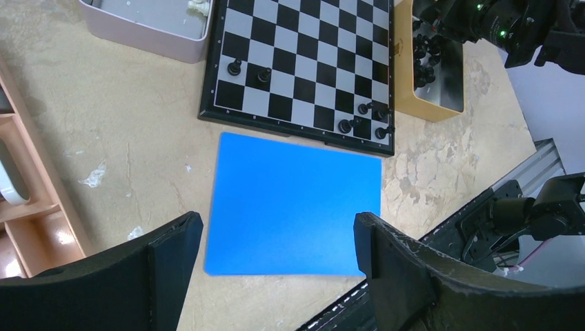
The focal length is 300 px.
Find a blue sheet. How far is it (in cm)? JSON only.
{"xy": [293, 189], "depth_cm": 37.0}
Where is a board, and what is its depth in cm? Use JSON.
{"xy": [319, 41], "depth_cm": 40.9}
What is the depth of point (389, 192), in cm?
44.6
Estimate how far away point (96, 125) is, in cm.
29.3
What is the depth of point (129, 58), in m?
0.315
